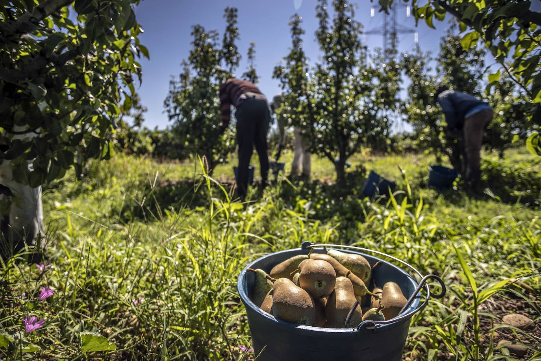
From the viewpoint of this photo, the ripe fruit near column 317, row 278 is 22 inches away.
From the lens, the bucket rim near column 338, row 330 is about 19 inches away.
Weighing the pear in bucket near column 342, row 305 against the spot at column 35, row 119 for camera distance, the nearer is the pear in bucket near column 342, row 305.
